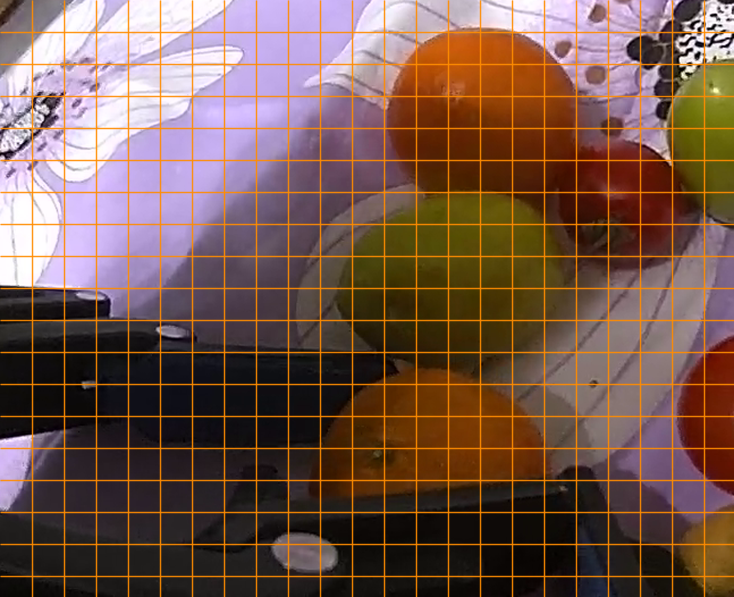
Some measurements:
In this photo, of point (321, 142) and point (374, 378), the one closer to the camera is point (374, 378).
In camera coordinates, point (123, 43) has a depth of 317mm.
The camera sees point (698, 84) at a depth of 124mm.
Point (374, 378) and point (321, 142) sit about 65mm from each other.
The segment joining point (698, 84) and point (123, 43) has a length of 282mm.
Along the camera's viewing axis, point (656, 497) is 117mm out.
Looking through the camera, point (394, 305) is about 136mm away.
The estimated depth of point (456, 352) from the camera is 137mm.
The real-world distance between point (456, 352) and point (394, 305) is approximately 16mm.
